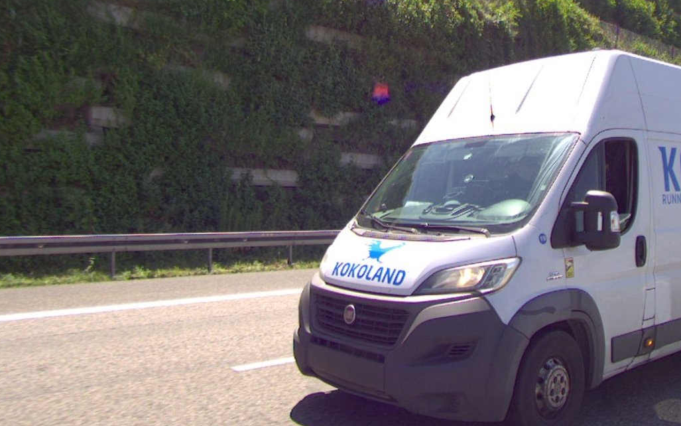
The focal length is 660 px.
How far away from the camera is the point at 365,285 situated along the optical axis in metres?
5.15

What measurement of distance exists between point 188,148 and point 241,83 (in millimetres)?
2599

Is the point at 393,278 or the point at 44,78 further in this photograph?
the point at 44,78

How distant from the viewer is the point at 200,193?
1659 cm

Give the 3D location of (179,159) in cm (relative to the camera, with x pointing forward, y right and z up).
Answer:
(1661, -396, 128)

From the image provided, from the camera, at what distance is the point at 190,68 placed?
56.4ft

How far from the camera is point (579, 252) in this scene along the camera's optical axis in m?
4.28

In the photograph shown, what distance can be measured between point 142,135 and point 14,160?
2776mm

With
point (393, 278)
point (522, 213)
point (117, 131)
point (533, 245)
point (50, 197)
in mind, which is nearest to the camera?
point (533, 245)

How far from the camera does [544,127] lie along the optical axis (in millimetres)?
5207

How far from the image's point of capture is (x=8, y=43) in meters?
14.8

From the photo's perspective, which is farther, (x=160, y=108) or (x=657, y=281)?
(x=160, y=108)

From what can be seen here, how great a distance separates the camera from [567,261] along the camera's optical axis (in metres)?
4.21

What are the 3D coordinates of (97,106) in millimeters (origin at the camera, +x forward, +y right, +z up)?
(15794, -5663, 2409)

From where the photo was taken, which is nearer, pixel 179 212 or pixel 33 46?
pixel 33 46

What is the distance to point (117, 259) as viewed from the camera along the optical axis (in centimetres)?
1448

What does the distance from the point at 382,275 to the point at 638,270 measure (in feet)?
6.14

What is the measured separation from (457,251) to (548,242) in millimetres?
623

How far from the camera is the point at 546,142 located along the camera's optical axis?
16.8ft

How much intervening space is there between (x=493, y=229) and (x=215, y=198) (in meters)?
12.8

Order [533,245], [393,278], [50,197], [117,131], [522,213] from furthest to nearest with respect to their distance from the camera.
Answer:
[117,131], [50,197], [393,278], [522,213], [533,245]

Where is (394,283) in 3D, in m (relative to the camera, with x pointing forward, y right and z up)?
(4.89, 0.41, -0.50)

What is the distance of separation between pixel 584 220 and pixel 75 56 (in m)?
13.8
